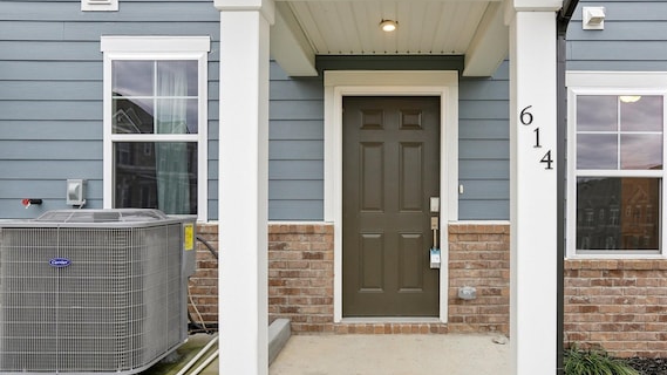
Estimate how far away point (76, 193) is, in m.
3.646
